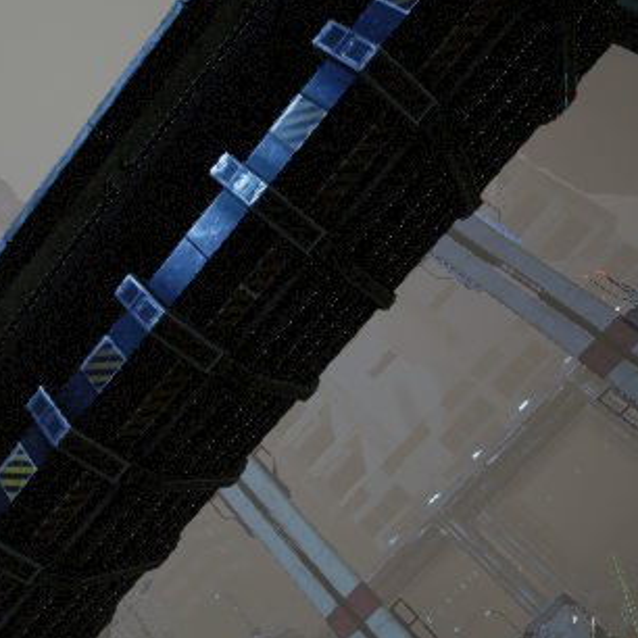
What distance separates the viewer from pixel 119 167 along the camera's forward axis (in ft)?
18.7

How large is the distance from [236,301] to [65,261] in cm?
162

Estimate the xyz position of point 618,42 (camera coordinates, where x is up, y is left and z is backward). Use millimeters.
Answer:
(2876, -2959, -7505)

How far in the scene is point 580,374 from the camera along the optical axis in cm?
5527

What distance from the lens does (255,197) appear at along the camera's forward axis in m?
5.32

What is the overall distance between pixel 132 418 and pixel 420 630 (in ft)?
236

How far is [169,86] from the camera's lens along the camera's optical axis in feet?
18.9

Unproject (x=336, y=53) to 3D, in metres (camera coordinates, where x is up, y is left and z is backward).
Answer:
(2.12, -0.09, -5.32)

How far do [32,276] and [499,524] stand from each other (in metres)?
65.5

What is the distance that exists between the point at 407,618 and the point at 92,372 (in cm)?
7115

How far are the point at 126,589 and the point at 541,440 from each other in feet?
158

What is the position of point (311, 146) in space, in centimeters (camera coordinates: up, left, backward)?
(144, 11, -555)

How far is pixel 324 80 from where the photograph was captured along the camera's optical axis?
5.45m

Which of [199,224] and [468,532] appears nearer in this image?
[199,224]

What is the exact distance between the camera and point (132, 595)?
62.8 m

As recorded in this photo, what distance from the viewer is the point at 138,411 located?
5.74 metres

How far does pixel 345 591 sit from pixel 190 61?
84.3 feet

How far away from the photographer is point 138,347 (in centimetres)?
561

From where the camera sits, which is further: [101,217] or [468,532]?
[468,532]

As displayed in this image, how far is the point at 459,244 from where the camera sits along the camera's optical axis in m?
28.8
